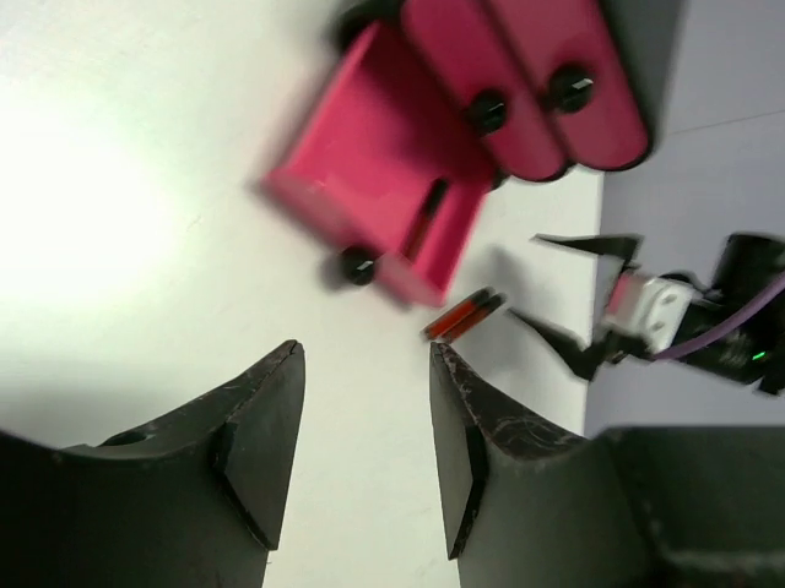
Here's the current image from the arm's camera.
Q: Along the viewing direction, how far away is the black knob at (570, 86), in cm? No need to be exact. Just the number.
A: 29
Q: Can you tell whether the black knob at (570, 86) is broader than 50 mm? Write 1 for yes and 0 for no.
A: 0
